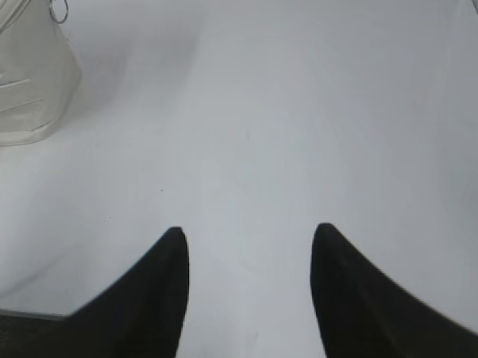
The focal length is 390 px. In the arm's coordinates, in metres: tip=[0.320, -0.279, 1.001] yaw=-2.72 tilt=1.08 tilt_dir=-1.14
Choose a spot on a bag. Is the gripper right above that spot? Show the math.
Bag: at (32, 79)
Where the gripper would land: below the picture
Error right in the picture ≈ -0.201 m
Error up in the picture ≈ 0.244 m
Picture right, in the arm's axes = (cos(yaw), sin(yaw)) = (cos(-2.72), sin(-2.72)) = (-0.912, -0.409)
Picture up, in the arm's axes = (-sin(yaw), cos(yaw)) = (0.409, -0.912)
Move = error right × picture right + error up × picture up = -0.201 × (-0.912, -0.409) + 0.244 × (0.409, -0.912) = (0.283, -0.140) m
Target = tip + move = (0.320, -0.279) + (0.283, -0.140) = (0.603, -0.419) m
Distance to move = √(0.283² + (-0.140)²) = 0.316 m
Lined up (within 0.02 m)? 0.316 ≥ 0.02, so no
